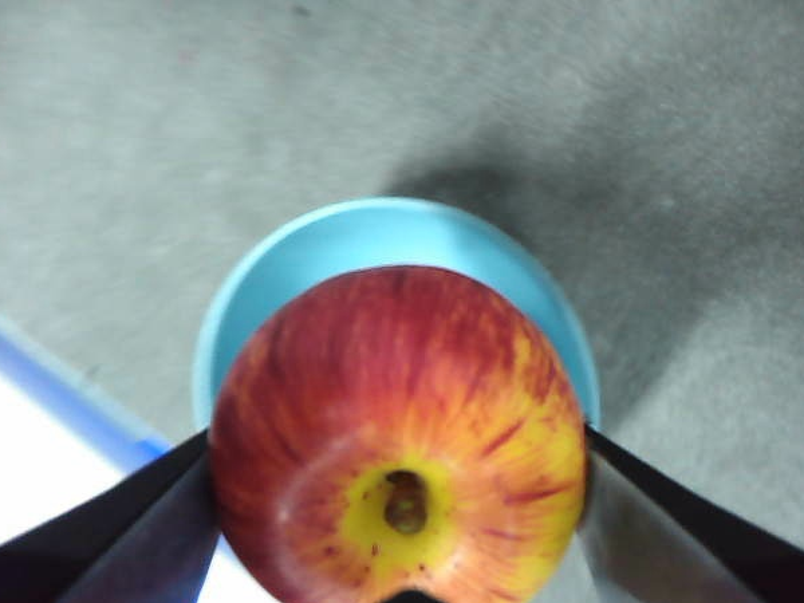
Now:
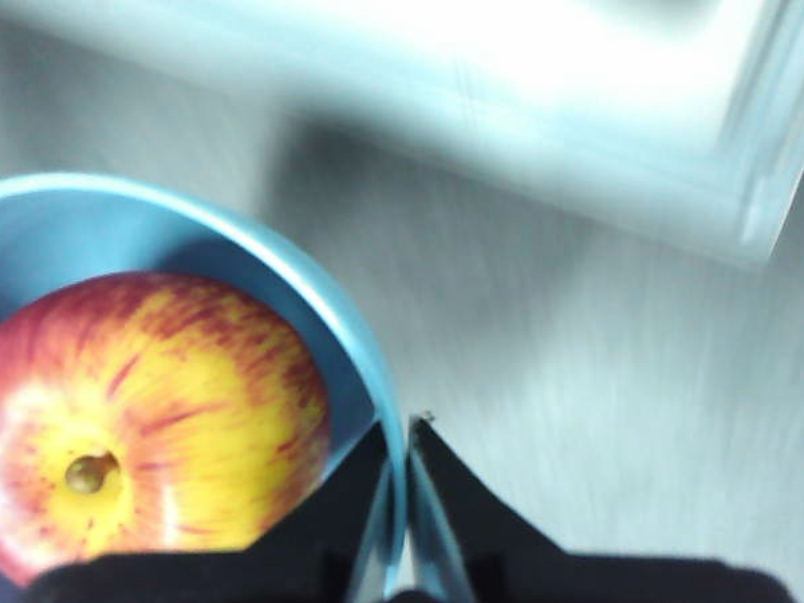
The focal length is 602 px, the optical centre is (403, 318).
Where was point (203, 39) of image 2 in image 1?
out of view
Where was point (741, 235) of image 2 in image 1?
out of view
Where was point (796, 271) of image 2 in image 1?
out of view
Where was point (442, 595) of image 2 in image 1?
on the gripper
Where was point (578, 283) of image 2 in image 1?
[775, 236]
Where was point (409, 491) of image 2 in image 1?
on the gripper
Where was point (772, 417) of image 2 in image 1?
out of view
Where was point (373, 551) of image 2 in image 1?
on the gripper
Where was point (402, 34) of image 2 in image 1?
out of view
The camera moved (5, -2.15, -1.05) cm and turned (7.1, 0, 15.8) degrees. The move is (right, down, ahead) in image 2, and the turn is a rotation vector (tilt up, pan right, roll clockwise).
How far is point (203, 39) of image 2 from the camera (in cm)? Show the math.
Match in image 1: out of view, so can't triangulate
Estimated depth ≈ 21.8 cm
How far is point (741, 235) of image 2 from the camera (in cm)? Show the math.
Match in image 1: out of view, so can't triangulate
Estimated depth ≈ 19.3 cm
